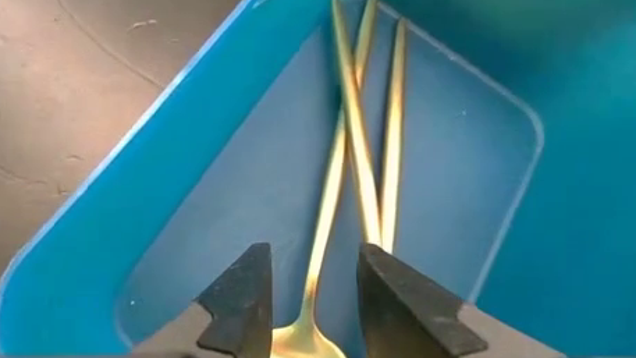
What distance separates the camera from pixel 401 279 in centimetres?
8.4

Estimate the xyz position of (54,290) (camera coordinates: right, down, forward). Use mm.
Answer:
(-59, 25, 96)

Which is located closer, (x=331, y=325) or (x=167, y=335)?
(x=167, y=335)

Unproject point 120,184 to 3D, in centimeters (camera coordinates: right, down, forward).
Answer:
(-4.5, 0.1, 9.8)

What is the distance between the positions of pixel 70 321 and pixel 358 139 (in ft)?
0.37

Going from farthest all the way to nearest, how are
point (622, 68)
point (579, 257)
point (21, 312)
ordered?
point (622, 68) → point (579, 257) → point (21, 312)

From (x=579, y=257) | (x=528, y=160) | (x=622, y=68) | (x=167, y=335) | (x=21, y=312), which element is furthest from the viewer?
(x=528, y=160)

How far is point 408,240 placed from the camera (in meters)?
0.18

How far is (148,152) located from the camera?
103 millimetres

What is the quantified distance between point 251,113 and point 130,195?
0.07m

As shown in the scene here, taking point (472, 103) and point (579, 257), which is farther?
point (472, 103)

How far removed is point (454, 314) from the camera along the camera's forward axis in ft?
0.23

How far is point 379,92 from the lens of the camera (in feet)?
0.62

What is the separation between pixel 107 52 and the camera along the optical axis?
0.16m

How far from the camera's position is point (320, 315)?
0.524 ft

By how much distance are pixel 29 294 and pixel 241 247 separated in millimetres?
79

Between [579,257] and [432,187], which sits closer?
[579,257]

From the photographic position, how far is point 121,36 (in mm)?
167

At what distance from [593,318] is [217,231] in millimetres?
118

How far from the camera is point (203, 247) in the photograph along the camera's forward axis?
0.15 m

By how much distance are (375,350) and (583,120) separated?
5.94 inches

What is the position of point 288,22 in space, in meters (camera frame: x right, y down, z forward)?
(-0.010, -0.052, 0.153)

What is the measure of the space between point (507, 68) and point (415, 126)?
49 mm
